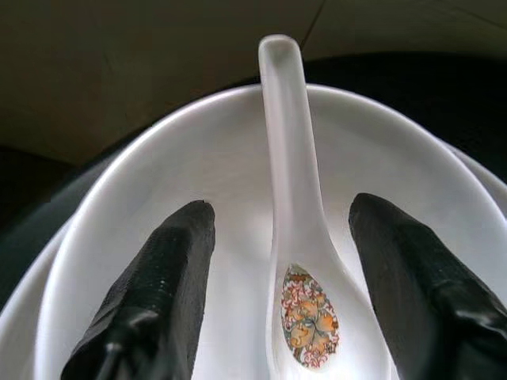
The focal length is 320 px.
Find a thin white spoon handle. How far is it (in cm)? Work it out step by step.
Position in the image: (295, 173)
Endpoints: (273, 35), (302, 238)
Size in the image = √((302 - 273)² + (238 - 35)²) = 205 px
True size ≈ 7.8 cm
Depth = focal length · true size / size in the image = 320 · 7.8 / 205 = 12.2 cm
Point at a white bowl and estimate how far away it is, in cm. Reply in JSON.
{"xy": [204, 152], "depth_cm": 12.9}
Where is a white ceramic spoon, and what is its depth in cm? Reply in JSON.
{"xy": [299, 340], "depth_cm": 13.2}
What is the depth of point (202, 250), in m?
0.090
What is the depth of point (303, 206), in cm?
12.9
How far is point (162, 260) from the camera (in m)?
0.067
